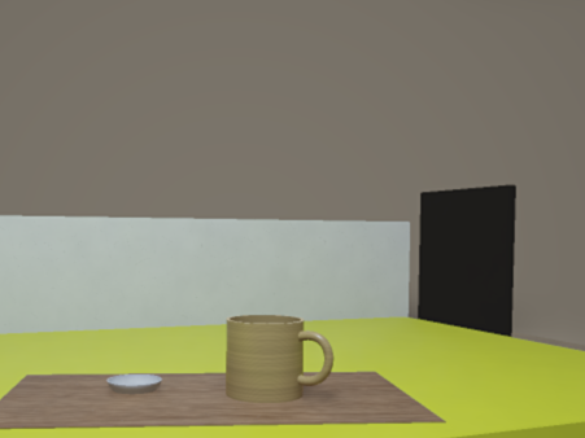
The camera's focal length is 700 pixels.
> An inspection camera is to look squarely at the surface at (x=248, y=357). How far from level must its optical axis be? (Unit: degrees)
0 deg
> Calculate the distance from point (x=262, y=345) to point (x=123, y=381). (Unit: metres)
0.180 m
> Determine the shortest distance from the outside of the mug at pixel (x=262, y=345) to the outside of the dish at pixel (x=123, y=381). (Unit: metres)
0.072 m
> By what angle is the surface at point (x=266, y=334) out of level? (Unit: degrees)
90 deg
